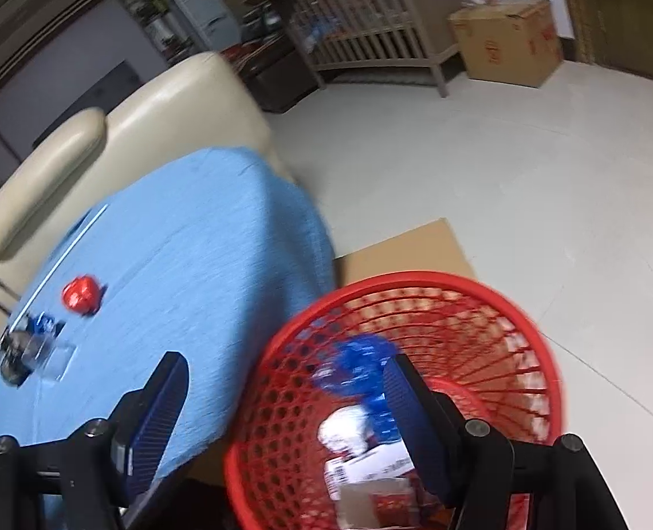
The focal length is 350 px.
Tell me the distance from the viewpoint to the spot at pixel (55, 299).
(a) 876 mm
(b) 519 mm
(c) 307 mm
(b)
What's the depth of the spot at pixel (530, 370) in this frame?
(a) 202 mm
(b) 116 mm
(a)
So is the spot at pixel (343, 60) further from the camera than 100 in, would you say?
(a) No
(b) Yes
(a)
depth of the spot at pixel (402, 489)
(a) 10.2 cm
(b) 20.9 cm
(b)
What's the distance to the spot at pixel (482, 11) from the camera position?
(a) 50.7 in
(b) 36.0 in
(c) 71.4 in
(a)
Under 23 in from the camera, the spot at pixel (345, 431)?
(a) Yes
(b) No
(a)
